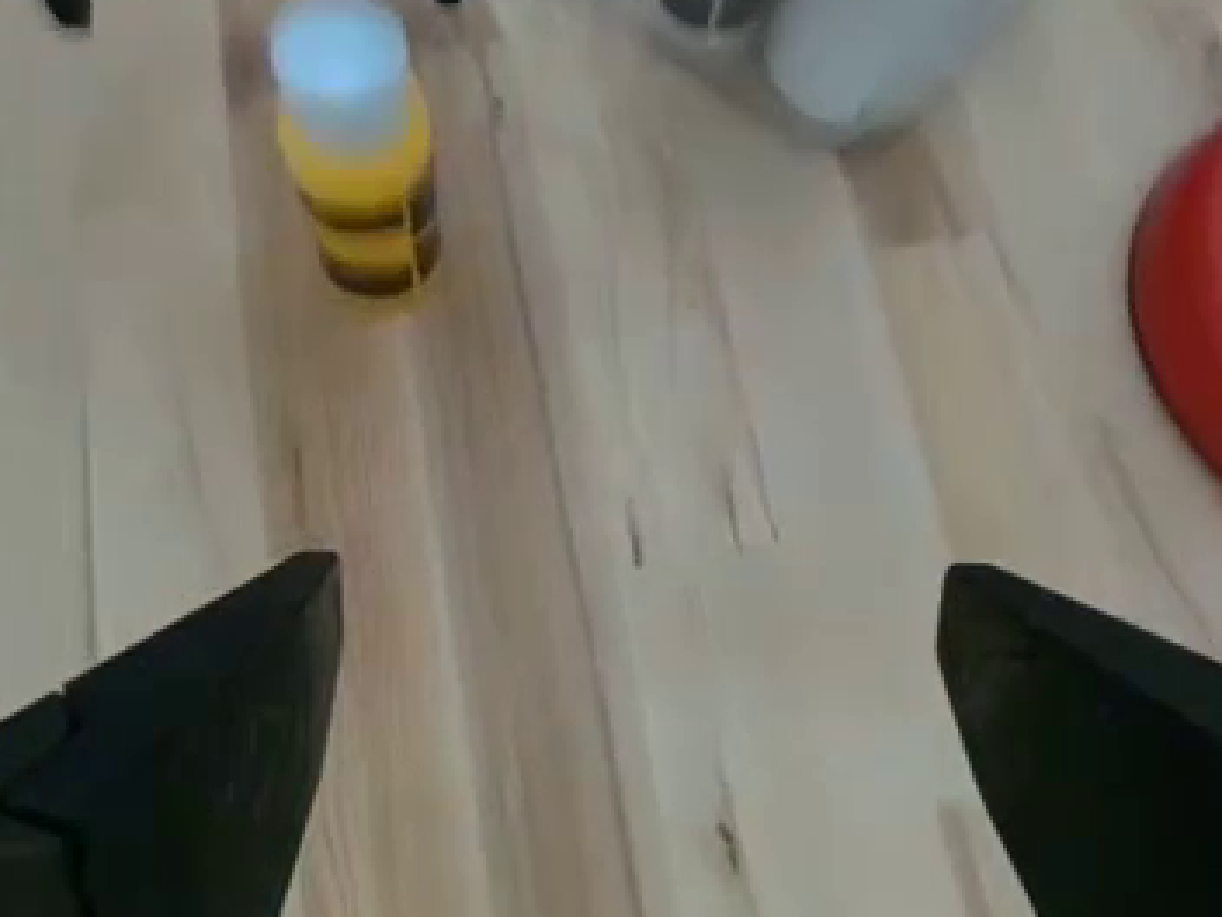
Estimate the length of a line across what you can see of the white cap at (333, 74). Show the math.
True span ≈ 2.6 cm
Edges: (275, 74), (407, 74)
Apparent span = 407 − 275 = 132 px
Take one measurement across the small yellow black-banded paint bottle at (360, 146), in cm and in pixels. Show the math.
True span ≈ 3.2 cm
Edges: (283, 153), (432, 140)
Apparent span = √((432 − 283)² + (153 − 140)²) = 150 px
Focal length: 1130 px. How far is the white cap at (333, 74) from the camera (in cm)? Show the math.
Distance = focal length × true span ÷ apparent span = 1130 × 2.6 ÷ 132 = 22.3 cm
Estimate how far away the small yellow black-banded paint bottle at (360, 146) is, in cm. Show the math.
Distance = focal length × true span ÷ apparent span = 1130 × 3.2 ÷ 150 = 24.1 cm
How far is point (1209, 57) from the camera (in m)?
0.350
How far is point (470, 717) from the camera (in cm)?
27.8
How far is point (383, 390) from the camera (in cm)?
30.4
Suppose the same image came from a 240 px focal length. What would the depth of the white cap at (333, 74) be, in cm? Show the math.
Distance = focal length × true span ÷ apparent span = 240 × 2.6 ÷ 132 = 4.7 cm
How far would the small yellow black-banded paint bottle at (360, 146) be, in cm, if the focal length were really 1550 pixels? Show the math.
Distance = focal length × true span ÷ apparent span = 1550 × 3.2 ÷ 150 = 33.1 cm
